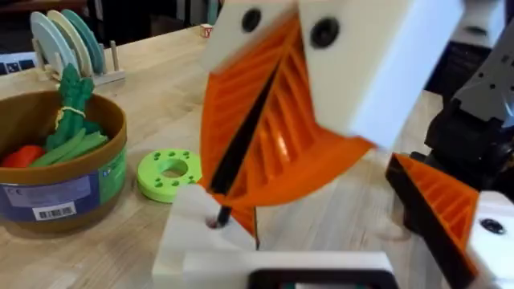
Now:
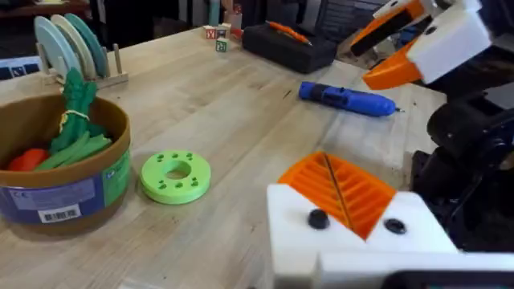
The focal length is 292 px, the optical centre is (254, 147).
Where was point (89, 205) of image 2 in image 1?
[84, 203]
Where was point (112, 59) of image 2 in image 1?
[109, 55]
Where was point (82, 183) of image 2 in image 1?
[77, 180]
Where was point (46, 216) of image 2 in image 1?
[40, 213]
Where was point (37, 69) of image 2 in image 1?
[32, 65]
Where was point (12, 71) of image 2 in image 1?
[7, 67]
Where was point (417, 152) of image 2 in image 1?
[413, 153]
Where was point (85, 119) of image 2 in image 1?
[81, 116]
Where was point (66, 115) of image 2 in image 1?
[62, 111]
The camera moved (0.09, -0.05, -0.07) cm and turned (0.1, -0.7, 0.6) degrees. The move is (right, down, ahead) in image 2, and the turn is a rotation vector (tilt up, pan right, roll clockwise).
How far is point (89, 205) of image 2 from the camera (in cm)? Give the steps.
Same point in image 1: (84, 203)
Lens distortion: small
With the camera's turn undone = (84, 203) rotated by (-0.1, 0.7, -0.6) degrees = (89, 205)
Disparity in x = 89 − 89 = 0 px, too small to triangulate
Depth ≈ 28.6 cm
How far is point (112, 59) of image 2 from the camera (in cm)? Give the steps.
Same point in image 1: (109, 55)
Lens distortion: small
With the camera's turn undone = (109, 55) rotated by (-0.1, 0.7, -0.6) degrees = (113, 58)
Disparity in x = 113 − 112 = 1 px, too small to triangulate
Depth ≈ 66.4 cm
